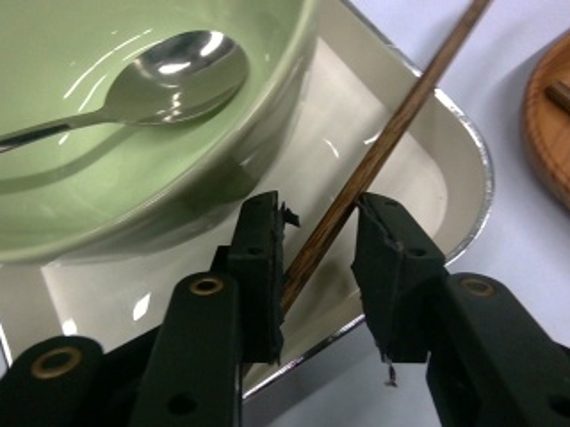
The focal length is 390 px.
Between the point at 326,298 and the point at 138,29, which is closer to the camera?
the point at 326,298

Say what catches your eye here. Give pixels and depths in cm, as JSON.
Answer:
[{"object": "shiny metal tray", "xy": [458, 178], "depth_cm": 11.5}, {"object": "thin dark wooden chopstick", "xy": [378, 152], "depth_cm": 10.8}, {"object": "pale green bowl", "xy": [82, 205], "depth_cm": 12.8}]

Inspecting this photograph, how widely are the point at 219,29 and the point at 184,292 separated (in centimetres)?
10.8

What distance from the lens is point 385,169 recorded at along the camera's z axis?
127 mm

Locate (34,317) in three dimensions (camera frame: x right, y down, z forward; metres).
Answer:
(-0.082, 0.034, 0.126)

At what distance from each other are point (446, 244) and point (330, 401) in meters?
0.055

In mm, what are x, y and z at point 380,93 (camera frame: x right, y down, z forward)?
(33, -41, 133)

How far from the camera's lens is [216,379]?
49 millimetres

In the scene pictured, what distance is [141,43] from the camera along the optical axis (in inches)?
5.61

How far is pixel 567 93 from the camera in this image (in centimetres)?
11.7

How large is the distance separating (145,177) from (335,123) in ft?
0.229

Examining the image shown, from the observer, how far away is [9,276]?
5.04 inches

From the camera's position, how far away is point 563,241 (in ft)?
0.366

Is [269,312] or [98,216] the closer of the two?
[269,312]

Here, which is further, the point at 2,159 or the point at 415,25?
the point at 415,25

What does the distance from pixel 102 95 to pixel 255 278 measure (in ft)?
0.359

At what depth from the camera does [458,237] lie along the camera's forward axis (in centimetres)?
10.2

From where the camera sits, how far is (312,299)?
0.119 meters
